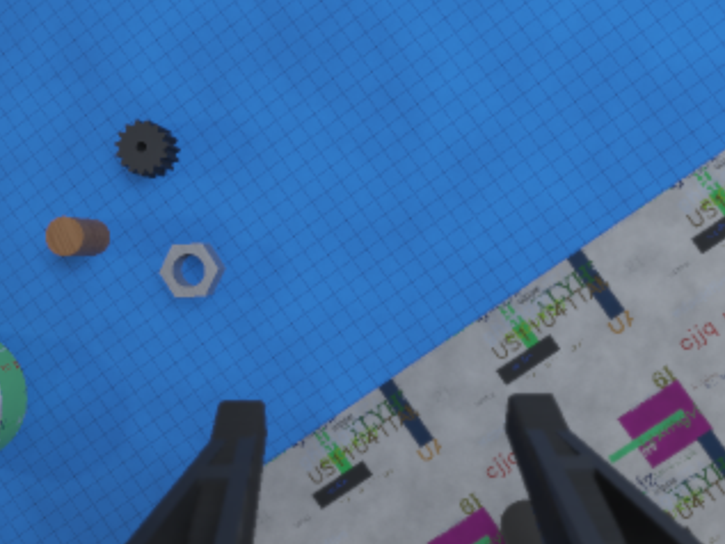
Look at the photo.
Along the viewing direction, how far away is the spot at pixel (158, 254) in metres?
0.414 m
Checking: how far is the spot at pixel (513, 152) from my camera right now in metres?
0.395 m
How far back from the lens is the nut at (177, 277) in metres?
0.401 m
